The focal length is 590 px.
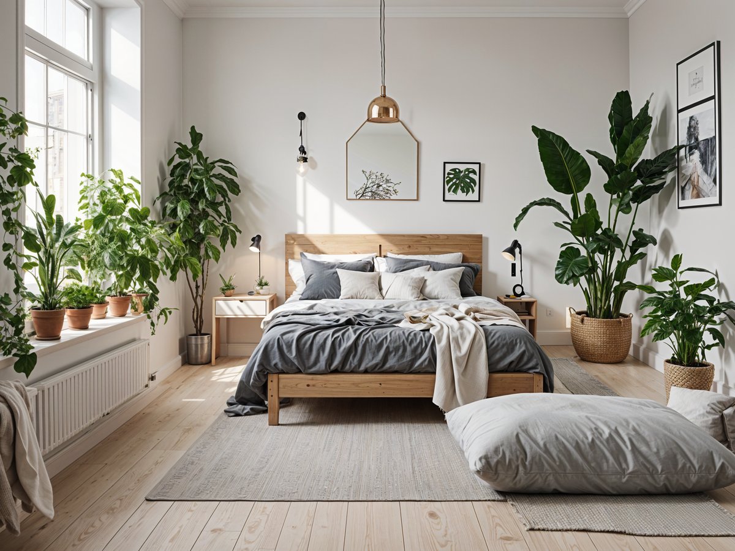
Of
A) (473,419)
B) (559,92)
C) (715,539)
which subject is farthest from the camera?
(559,92)

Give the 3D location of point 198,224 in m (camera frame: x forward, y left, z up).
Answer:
(5.18, 1.48, 0.44)

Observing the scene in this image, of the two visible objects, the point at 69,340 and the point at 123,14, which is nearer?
the point at 69,340

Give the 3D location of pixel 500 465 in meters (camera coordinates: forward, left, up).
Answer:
(2.52, -0.57, -0.81)

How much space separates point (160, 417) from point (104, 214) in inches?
52.1

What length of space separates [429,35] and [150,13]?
2.47 meters

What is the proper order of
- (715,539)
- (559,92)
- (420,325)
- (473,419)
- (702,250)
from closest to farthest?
(715,539), (473,419), (420,325), (702,250), (559,92)

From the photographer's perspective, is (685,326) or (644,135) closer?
(685,326)

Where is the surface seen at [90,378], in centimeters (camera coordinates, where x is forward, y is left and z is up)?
(313, 147, -55)

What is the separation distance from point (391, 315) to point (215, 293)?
2.35m

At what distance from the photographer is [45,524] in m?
2.34

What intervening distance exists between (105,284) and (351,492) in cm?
250

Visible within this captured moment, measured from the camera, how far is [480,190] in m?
5.66

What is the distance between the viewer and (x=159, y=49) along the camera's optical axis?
4.95 metres

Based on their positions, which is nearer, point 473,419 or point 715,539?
point 715,539

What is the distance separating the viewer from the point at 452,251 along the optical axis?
5.63 metres

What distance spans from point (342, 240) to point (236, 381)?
5.58ft

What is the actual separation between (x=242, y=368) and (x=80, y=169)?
206 cm

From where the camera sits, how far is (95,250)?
3531 millimetres

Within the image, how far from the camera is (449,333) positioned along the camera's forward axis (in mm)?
3559

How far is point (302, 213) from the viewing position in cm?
567

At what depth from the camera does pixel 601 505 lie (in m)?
2.47

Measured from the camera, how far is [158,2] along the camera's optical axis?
4926 millimetres
